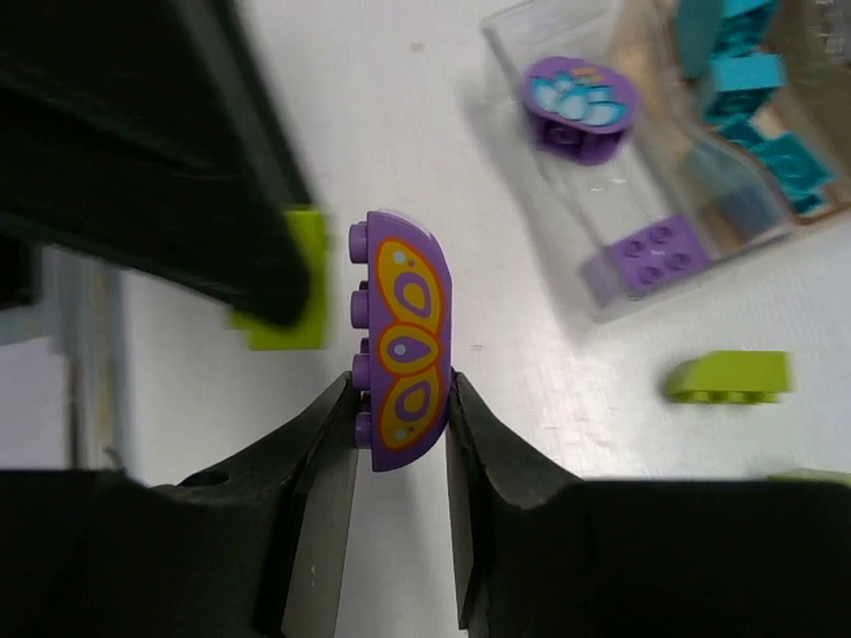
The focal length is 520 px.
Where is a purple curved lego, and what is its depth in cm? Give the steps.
Pixel: (370, 313)
Opposite edges: (398, 216), (406, 464)
Size in the image = √((406 - 398)² + (464 - 216)²) = 248 px
Actual size ≈ 6.0 cm
Depth = focal length × actual size / size in the image = 520 × 6.0 / 248 = 12.6 cm
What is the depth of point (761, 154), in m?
0.253
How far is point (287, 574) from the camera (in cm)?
6.6
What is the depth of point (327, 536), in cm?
9.2
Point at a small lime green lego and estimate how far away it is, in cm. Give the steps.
Pixel: (742, 378)
Opposite edges: (727, 351), (727, 403)
Size in the image = 403 - 351 = 52 px
Actual size ≈ 2.5 cm
Depth = focal length × actual size / size in the image = 520 × 2.5 / 52 = 25.0 cm
